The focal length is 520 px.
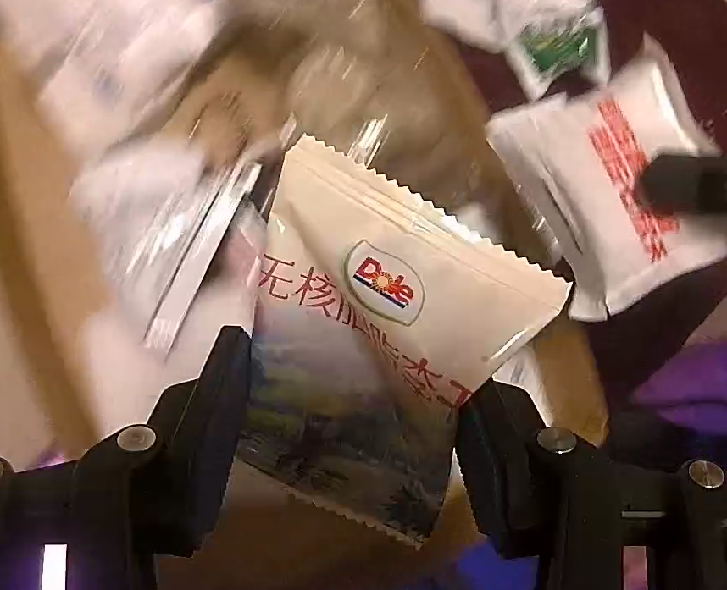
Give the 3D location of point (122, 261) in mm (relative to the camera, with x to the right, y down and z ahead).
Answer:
(-82, -10, 164)

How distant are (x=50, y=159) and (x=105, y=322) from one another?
0.077 m

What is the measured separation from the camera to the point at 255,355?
0.114 m

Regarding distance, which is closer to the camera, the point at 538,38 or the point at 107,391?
the point at 107,391

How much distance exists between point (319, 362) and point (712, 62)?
1.585 ft

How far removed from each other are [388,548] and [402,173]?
0.538 feet

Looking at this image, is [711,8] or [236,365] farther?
[711,8]

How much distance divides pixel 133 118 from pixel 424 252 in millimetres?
156

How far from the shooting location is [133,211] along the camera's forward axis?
16.8cm

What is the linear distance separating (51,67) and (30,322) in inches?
3.86

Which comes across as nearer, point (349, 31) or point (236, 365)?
point (236, 365)

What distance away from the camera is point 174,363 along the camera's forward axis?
18.5 centimetres

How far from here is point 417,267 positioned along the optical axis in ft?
0.298

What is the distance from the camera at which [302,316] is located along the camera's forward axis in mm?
107

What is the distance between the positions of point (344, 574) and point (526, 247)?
17.5cm

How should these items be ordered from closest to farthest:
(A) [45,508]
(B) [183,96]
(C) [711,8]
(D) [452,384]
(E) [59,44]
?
(A) [45,508] → (D) [452,384] → (E) [59,44] → (B) [183,96] → (C) [711,8]

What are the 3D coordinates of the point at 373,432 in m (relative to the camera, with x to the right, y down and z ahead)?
(0.002, 0.030, 0.110)

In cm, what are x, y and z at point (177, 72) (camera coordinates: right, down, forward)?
(-7.7, -9.1, 19.2)

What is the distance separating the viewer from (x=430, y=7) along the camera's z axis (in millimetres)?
242

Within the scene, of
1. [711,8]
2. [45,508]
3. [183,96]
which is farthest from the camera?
[711,8]

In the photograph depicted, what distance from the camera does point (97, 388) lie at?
7.32 inches

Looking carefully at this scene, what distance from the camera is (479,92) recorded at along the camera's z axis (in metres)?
0.264

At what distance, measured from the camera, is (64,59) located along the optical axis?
0.159 m
